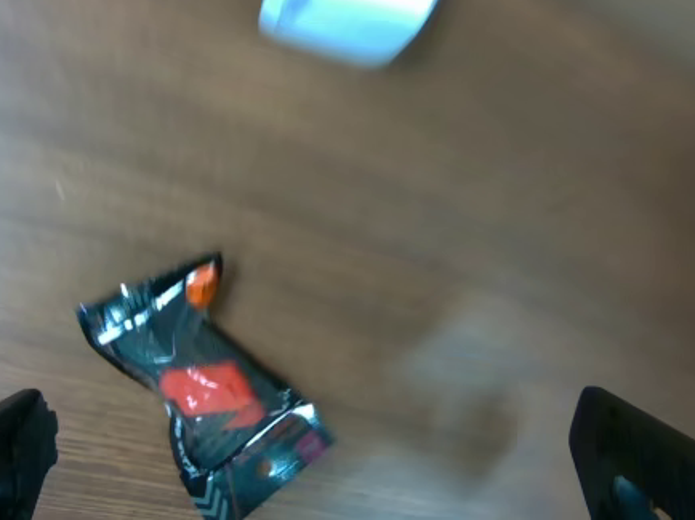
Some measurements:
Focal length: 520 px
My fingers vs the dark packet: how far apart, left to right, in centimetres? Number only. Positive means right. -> -3.4
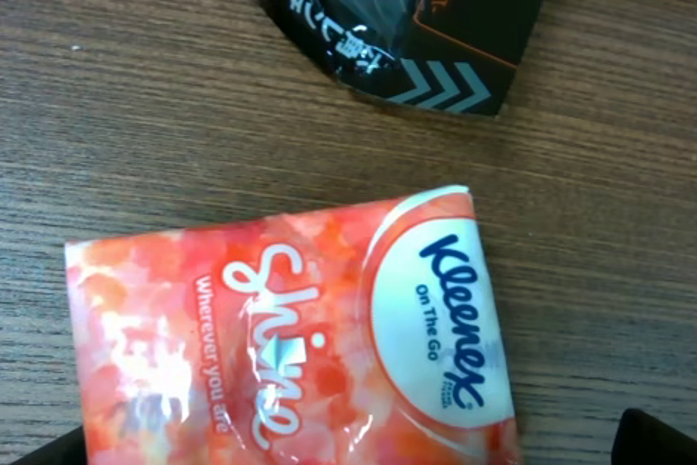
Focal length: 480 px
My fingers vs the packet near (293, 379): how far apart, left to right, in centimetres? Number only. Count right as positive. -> -1.2
